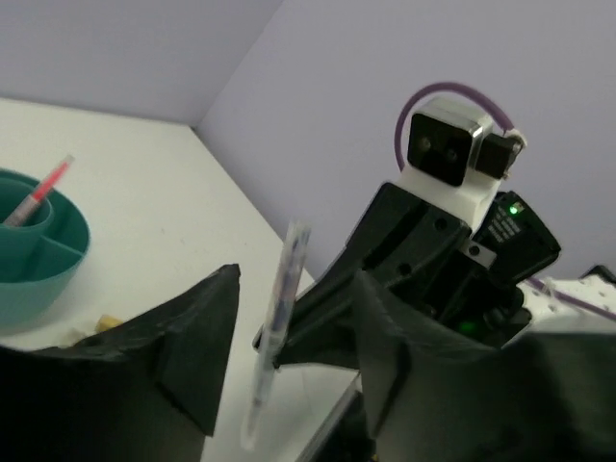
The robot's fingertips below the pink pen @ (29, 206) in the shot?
yes
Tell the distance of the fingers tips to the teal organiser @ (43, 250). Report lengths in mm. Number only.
339
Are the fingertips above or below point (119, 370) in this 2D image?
above
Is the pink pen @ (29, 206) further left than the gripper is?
yes
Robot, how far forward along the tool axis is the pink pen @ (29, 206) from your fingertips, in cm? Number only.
16.5
